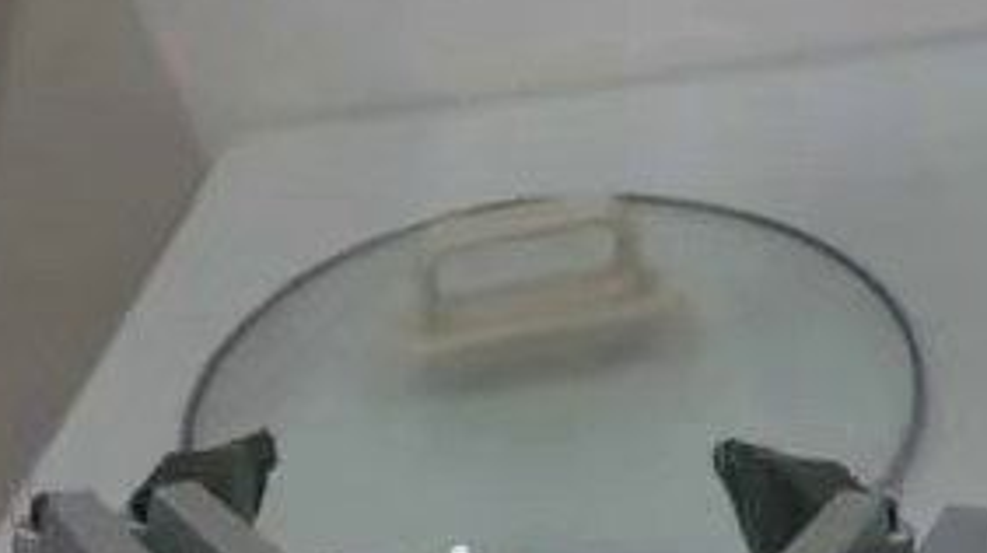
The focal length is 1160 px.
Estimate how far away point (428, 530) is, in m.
0.379
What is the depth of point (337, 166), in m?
0.668
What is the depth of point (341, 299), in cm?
52.1
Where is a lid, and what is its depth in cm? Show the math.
Pixel: (498, 376)
Edges: (201, 381), (922, 381)
Apparent span = 922 - 201 = 721 px
Actual span ≈ 28.1 cm
Distance = focal length · actual span / apparent span = 1160 · 28.1 / 721 = 45.2 cm
